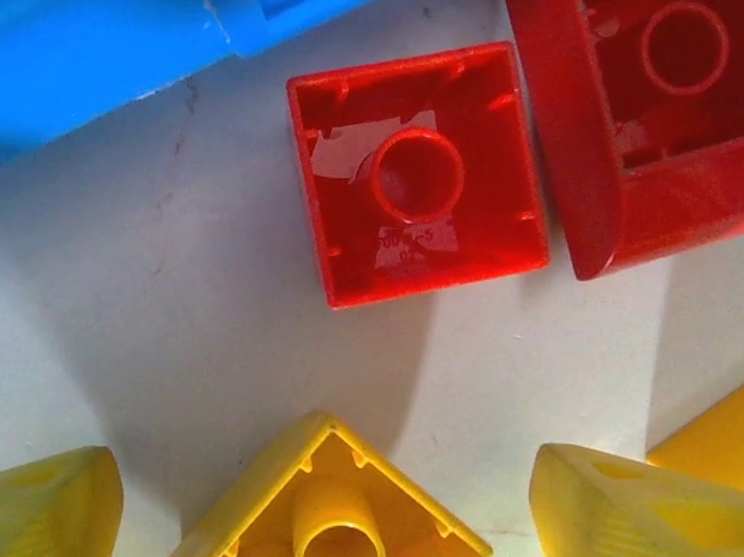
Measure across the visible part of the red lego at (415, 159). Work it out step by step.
Actual span ≈ 3.1 cm
Endpoints: (398, 61), (439, 287)
Span in the image = √((439 − 398)² + (287 − 61)²) = 230 px
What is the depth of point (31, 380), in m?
0.10
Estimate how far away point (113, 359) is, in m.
0.10
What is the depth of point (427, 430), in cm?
10.1
